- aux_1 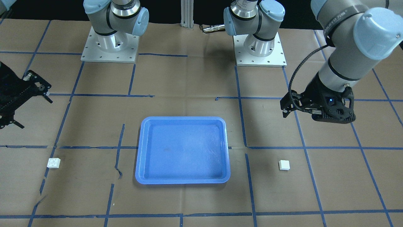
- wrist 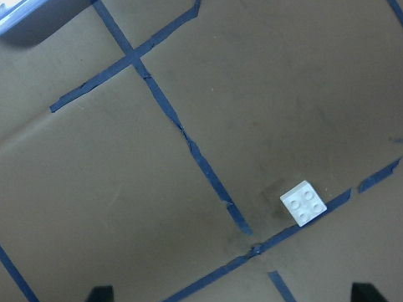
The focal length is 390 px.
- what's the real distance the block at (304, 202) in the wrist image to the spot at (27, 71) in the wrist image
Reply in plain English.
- Straight line: 308 millimeters.
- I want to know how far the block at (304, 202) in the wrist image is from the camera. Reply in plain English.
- 377 millimeters, roughly.
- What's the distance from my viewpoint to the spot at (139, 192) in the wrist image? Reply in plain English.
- Roughly 403 millimeters from the viewpoint.
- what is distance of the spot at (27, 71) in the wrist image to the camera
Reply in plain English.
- Somewhere near 395 millimeters.
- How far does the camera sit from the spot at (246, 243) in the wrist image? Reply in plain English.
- Roughly 404 millimeters from the viewpoint.
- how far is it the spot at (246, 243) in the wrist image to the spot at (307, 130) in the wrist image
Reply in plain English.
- 131 millimeters or so.
